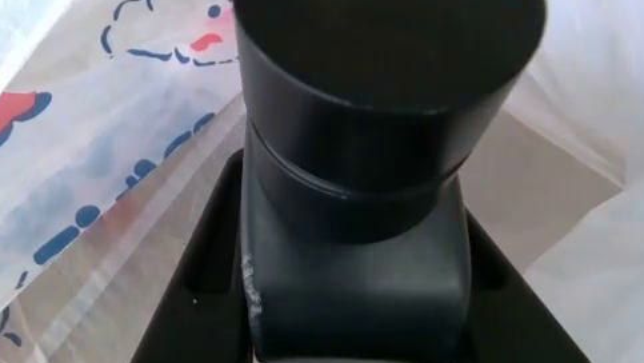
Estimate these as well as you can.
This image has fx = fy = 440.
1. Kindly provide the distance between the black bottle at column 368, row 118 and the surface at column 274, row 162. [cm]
2.0 cm
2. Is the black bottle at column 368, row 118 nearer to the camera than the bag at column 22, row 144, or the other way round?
the black bottle
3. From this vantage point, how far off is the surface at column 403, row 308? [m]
0.073 m
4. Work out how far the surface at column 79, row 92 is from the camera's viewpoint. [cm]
14.1 cm
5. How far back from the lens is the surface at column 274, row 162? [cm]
6.2 cm
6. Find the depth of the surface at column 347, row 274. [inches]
2.8 in
